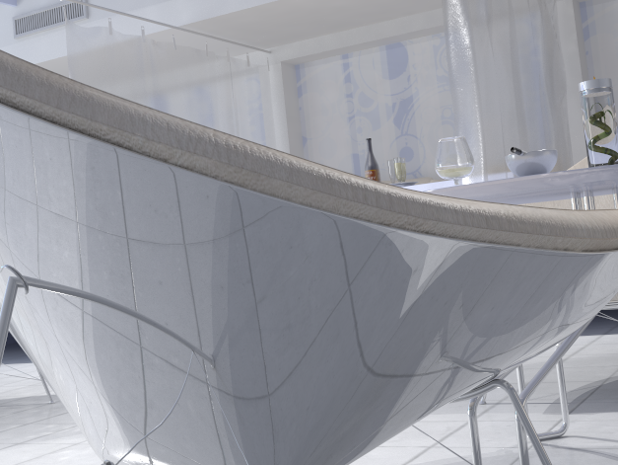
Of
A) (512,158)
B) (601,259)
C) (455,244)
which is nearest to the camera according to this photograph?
(455,244)

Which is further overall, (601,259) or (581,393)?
(581,393)

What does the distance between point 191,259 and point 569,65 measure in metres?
5.02

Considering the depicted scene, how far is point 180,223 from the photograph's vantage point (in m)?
0.78

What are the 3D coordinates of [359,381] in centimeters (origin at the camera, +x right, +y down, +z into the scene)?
(5, 14, 85)

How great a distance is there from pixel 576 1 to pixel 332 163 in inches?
83.1

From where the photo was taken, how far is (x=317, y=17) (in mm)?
5774

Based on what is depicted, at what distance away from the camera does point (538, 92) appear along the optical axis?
4625 millimetres

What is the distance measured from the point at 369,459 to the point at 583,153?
3912 millimetres

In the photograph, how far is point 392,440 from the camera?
6.80ft

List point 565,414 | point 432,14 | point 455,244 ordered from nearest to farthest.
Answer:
point 455,244 → point 565,414 → point 432,14

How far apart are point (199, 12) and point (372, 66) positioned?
4.52 ft

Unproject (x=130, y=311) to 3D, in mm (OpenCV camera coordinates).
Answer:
(-171, 75, 864)

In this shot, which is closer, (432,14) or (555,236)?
(555,236)

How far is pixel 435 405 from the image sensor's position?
95 centimetres

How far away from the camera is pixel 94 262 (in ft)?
2.78

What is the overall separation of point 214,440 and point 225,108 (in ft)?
17.2

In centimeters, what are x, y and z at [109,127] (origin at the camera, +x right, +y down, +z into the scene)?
(-17, -9, 75)

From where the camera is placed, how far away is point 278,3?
212 inches

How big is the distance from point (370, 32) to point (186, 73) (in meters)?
1.35

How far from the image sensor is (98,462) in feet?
7.35

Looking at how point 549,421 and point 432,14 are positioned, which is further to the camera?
point 432,14

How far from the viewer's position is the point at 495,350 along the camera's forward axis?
93 centimetres
